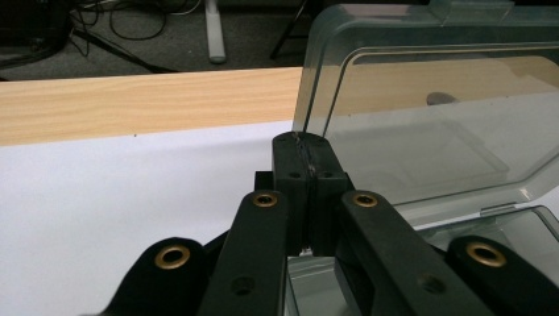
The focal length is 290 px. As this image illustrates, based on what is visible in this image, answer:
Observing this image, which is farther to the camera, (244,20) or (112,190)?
(244,20)

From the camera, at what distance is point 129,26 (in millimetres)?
1332

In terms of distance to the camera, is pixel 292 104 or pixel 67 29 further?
pixel 67 29

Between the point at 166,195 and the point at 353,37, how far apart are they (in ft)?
0.579

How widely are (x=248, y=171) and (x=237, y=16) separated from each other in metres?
1.499

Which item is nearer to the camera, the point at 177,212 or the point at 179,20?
the point at 177,212

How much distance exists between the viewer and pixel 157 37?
132.3cm

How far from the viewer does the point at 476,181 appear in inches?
8.07

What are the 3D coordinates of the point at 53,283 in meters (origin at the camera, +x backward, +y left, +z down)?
(-0.173, 0.138, 0.077)

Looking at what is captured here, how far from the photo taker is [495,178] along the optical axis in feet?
0.676

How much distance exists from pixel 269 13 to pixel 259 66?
45.4cm

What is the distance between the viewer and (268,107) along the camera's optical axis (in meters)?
0.309

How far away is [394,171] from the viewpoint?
178 mm

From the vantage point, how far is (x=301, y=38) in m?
1.470

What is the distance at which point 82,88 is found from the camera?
28.8 centimetres

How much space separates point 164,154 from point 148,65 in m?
1.150

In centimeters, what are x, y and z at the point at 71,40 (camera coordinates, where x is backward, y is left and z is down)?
(-122.8, 89.9, -51.1)

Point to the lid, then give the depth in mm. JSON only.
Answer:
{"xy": [427, 112], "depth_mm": 142}
